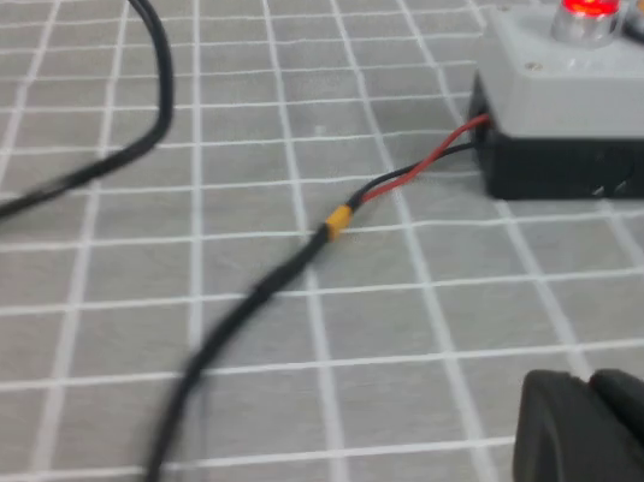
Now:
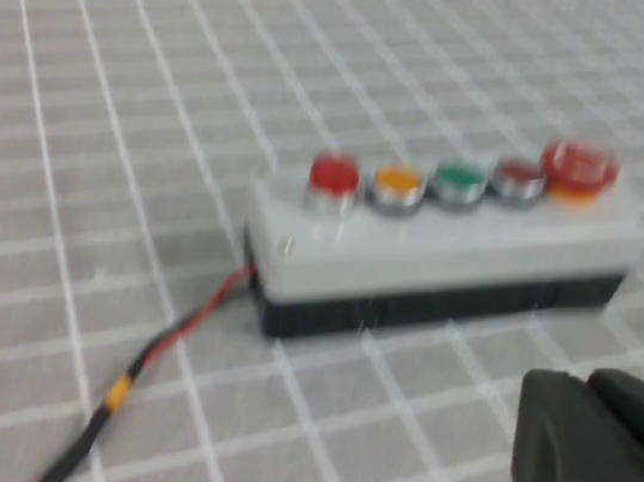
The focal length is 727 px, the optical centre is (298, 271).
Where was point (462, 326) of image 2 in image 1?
out of view
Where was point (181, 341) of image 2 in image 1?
[399, 191]
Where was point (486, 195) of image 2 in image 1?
out of view
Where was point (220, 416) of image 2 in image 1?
[439, 257]
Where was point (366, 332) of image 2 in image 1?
[603, 200]
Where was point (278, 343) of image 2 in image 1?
[502, 201]
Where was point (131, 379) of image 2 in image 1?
[351, 210]
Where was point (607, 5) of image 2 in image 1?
out of view
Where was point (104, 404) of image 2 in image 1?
[324, 224]
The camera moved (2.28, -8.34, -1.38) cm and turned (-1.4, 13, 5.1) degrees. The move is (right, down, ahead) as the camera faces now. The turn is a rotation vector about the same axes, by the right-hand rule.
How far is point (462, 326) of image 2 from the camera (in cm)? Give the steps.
Same point in image 1: out of view, so can't triangulate
Depth ≈ 39.0 cm
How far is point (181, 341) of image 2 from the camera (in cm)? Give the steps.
Same point in image 1: (399, 191)
Lens distortion: small
Corrected for the turn = (399, 191) rotated by (1.4, -13, -5.1) degrees = (225, 172)
Parallax in y = 172 - 341 = -169 px
Pixels from centre = 172 - 271 = -99 px
Depth = (focal length · move down - pixels from centre · move ahead) / parallax = (727 · (-8.34) - (-99) · (-1.38)) / (-169) = (-6063.18 - 136.62) / (-169) = -6199.8 / (-169) = 36.7 cm
